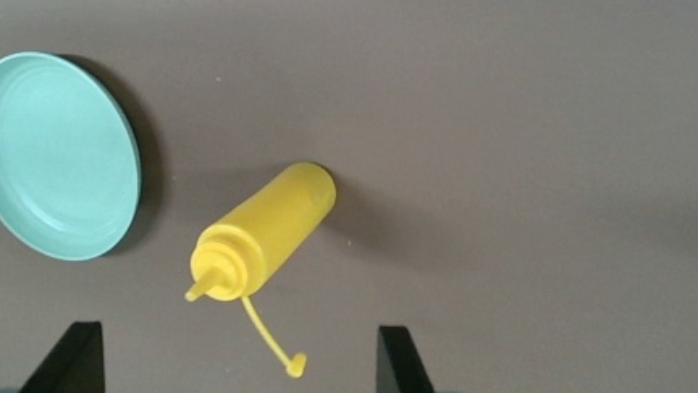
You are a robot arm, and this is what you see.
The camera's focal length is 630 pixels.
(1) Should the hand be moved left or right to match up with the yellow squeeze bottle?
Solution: Left.
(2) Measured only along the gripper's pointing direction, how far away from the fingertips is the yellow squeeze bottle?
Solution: Roughly 198 millimeters.
